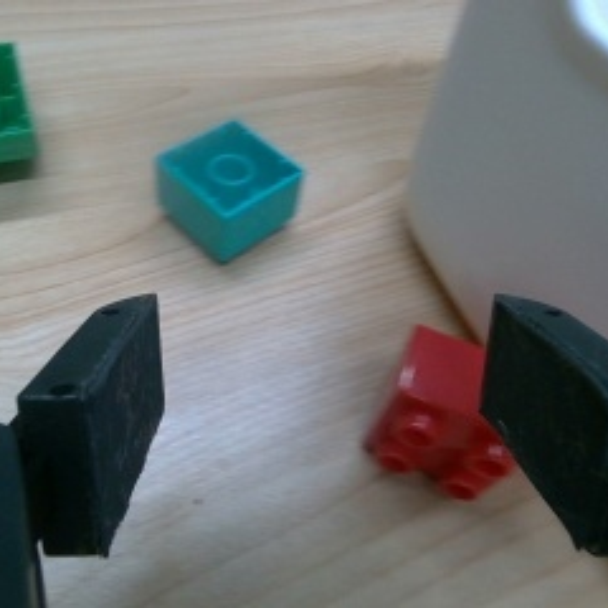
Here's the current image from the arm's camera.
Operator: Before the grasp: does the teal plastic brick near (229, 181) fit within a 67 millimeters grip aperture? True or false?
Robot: True.
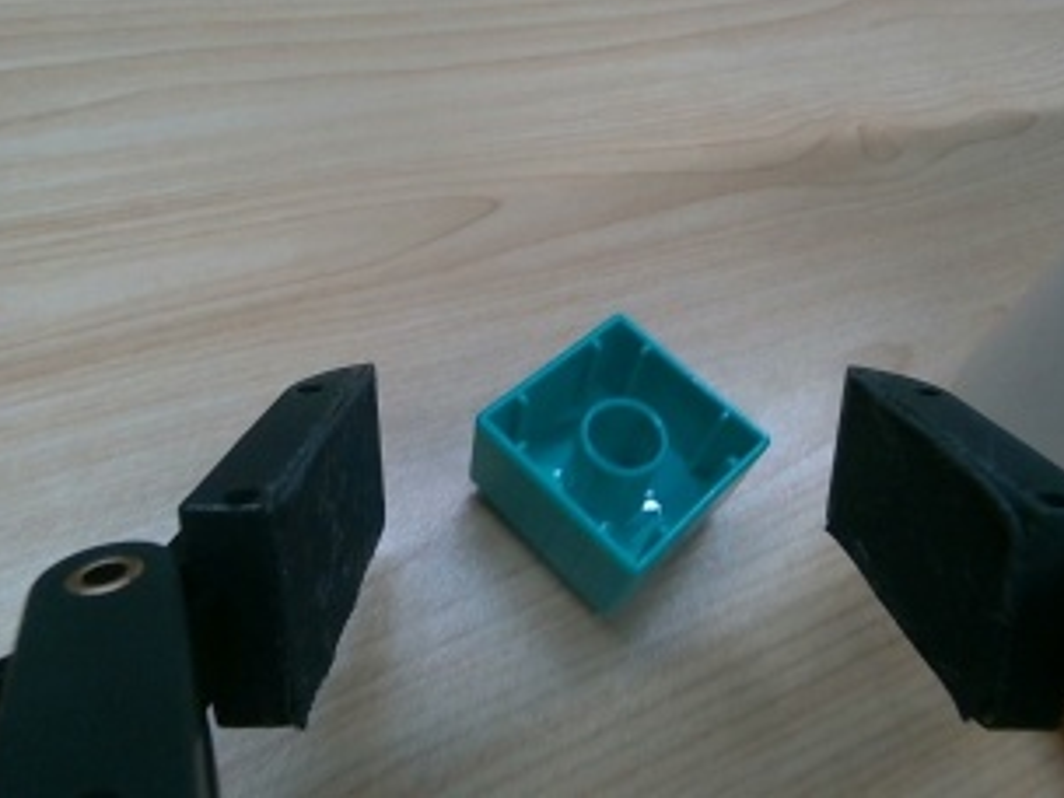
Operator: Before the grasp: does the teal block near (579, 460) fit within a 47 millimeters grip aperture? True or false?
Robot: True.
